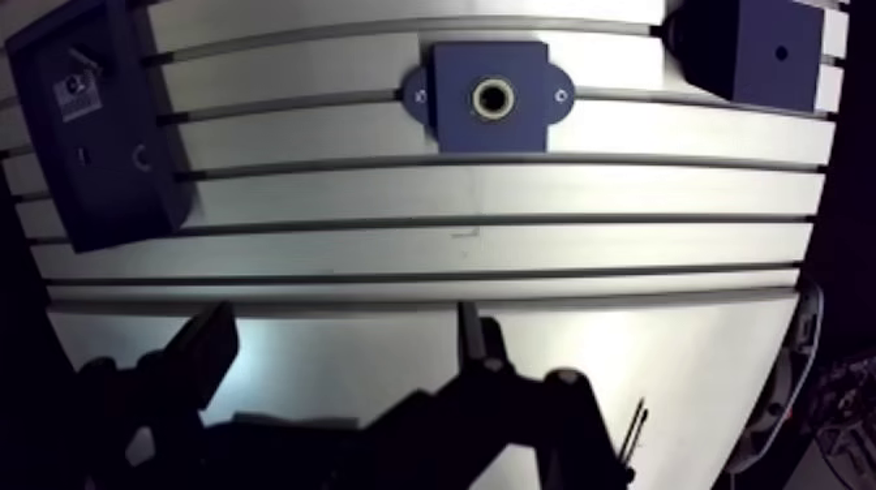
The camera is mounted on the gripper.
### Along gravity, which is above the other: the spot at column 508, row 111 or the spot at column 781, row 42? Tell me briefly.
It's the spot at column 781, row 42.

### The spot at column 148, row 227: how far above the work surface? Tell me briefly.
It's 20 mm up.

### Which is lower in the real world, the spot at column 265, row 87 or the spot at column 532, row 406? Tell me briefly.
It's the spot at column 265, row 87.

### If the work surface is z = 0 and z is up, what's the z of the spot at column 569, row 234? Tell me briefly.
It's 0 mm up.

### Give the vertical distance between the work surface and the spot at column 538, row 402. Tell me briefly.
It's 266 mm up.

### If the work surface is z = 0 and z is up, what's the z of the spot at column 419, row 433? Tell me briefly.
It's 287 mm up.

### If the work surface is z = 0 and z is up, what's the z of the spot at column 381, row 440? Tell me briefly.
Its height is 289 mm.

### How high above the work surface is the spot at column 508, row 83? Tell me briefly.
Its height is 29 mm.

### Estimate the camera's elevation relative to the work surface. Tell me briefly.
It's 355 mm up.

